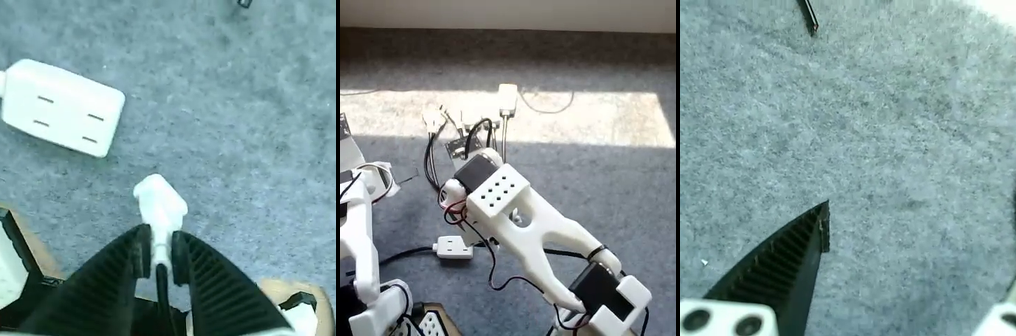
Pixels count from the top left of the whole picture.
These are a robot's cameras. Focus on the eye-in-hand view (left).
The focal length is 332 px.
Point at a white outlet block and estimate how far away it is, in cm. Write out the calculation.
Location: (59, 108)
Edge pixels: (41, 138), (65, 69)
Size in the image = sqrt((65 - 41)^2 + (138 - 69)^2) = 73 px
Real size ≈ 3.2 cm
Distance = focal length * real size / size in the image = 332 * 3.2 / 73 = 14.6 cm
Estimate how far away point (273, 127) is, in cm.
17.4
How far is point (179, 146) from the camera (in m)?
0.177
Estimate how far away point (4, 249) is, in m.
0.199
